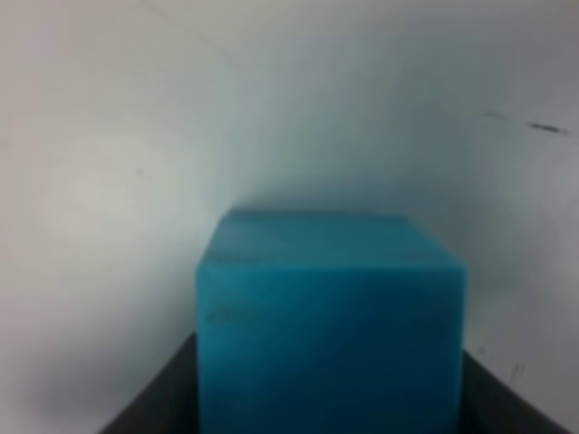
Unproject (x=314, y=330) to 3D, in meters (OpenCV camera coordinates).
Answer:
(0.004, 0.017, 0.085)

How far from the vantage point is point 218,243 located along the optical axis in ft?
0.311

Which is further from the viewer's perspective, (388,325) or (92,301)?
(92,301)

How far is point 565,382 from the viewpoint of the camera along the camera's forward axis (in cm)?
12.6

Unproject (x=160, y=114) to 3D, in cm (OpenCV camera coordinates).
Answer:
(-2.7, -2.3, 11.6)

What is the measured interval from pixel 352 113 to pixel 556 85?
44 millimetres

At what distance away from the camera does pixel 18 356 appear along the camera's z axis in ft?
0.396

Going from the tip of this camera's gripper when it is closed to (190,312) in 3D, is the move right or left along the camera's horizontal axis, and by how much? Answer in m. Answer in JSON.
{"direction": "left", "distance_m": 0.026}

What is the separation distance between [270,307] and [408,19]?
7.0 centimetres

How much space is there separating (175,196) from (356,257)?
0.158ft

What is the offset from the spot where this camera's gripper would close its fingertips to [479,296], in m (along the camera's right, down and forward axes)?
(0.039, -0.014, 0.004)

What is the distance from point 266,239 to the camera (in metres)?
0.099

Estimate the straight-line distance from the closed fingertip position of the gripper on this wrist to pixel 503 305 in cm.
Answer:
4.6

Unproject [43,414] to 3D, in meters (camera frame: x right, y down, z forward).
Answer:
(-0.054, 0.043, 0.122)

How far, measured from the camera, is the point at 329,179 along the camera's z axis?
11.9cm

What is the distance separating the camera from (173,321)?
0.122 meters

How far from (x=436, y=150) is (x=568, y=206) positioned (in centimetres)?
3.2

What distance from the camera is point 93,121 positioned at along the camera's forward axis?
11.6cm

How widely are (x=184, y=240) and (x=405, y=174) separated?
51 mm

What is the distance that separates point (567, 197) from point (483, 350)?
0.039m

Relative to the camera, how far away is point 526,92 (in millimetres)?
119

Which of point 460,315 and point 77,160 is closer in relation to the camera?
point 460,315

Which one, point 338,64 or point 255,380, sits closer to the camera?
point 255,380

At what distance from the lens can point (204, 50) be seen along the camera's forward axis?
11.5cm
